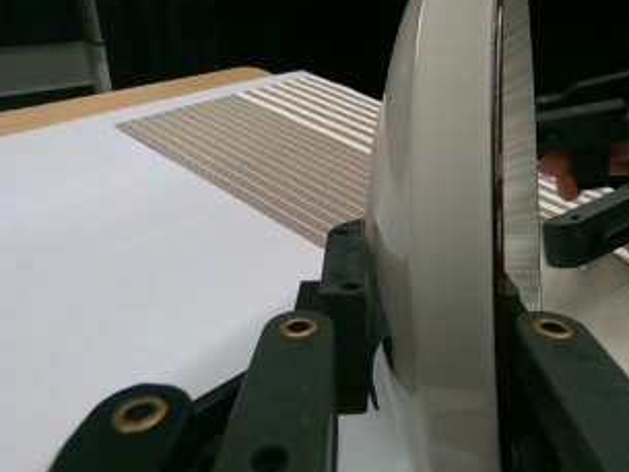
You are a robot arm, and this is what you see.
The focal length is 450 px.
Estimate, in the real 3D scene, the distance from the point at (168, 15) to the point at (485, 79).
(A) 119.6 centimetres
(B) 196.4 centimetres
(C) 72.8 centimetres
(D) 322.6 centimetres
B
Estimate, in the real 3D scene, the distance from the point at (308, 320) to the point at (42, 233).
(A) 13.3 centimetres
(B) 29.0 centimetres
(C) 63.3 centimetres
(D) 138.2 centimetres
B
Estimate, in the real 3D scene, the distance from the point at (130, 304) to the point at (582, 258).
(A) 23.5 centimetres
(B) 12.9 centimetres
A
Find the depth of the point at (308, 320).
(A) 14.4 centimetres
(B) 27.2 centimetres
(C) 51.4 centimetres
(D) 7.6 centimetres
D
In this picture, how far from the camera is the point at (584, 97)?
(A) 10.9 centimetres
(B) 21.2 centimetres
B
Camera distance of the point at (130, 304)?
(A) 12.1 centimetres
(B) 26.4 centimetres
B
